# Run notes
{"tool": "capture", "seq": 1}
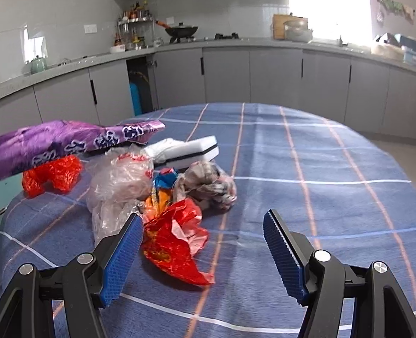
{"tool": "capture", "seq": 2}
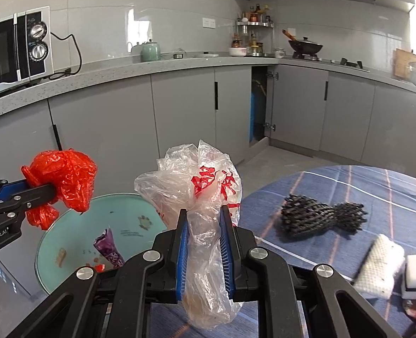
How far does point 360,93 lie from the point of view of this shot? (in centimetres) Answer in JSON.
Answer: {"result_cm": 123.2}
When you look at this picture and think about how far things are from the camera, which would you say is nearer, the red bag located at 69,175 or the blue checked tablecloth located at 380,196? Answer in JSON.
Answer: {"result": "red bag"}
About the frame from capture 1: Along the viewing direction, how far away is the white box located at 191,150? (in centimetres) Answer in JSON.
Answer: {"result_cm": 25.6}
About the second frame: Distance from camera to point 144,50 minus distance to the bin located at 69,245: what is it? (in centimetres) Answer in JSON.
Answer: {"result_cm": 88.3}
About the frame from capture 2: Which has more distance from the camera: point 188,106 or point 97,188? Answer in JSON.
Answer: {"result": "point 188,106"}
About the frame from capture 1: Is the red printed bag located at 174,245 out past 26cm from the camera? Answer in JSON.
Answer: {"result": false}
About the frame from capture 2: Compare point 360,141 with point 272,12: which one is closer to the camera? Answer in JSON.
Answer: {"result": "point 360,141"}
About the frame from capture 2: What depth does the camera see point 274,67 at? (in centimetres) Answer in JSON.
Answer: {"result_cm": 157.5}
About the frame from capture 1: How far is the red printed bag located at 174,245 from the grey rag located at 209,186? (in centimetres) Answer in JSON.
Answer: {"result_cm": 7.6}
